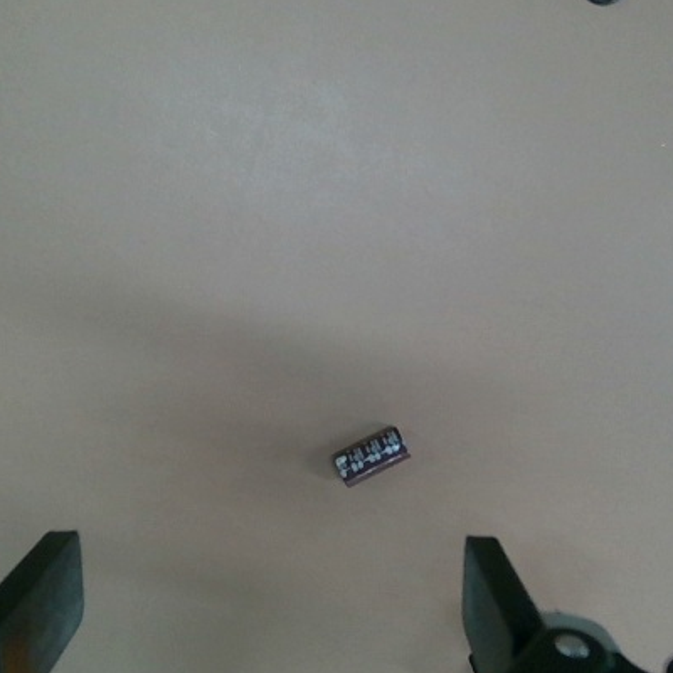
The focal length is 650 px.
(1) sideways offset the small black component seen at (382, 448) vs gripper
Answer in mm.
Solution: right by 66 millimetres
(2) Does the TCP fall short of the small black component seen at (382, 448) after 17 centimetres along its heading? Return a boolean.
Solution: true
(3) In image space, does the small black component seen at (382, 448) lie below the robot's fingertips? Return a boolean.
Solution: false
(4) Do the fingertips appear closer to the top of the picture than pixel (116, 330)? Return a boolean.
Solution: false
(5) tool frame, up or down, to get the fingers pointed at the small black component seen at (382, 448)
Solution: down
